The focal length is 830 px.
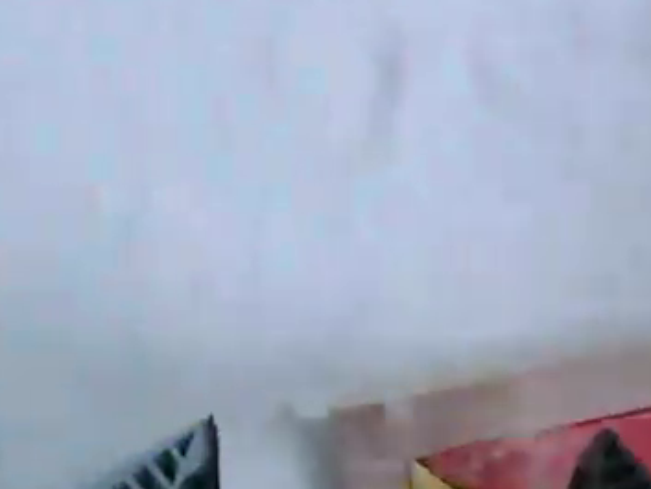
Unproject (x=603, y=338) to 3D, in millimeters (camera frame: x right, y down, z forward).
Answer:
(46, 16, 142)

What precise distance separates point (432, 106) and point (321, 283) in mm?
34

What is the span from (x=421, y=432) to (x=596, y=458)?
0.087ft

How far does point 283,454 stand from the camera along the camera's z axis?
133 millimetres

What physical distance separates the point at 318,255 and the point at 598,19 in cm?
6.0

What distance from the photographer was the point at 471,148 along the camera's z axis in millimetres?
140

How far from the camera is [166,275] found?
13.1cm

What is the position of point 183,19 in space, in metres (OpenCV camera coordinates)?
(-0.022, -0.035, 0.133)

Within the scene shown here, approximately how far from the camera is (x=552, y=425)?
0.431ft

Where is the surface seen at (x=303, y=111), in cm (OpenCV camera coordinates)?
(-0.4, -2.1, 13.5)

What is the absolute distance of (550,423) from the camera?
131 mm

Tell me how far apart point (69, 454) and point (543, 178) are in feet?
0.292

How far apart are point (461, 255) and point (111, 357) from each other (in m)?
0.059

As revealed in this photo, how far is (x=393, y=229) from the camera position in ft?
0.450

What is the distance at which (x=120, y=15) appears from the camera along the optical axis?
0.429ft

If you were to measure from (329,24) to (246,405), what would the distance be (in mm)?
62

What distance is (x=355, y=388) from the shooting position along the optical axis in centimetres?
13.5

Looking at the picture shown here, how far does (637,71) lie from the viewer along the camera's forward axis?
14.5 centimetres
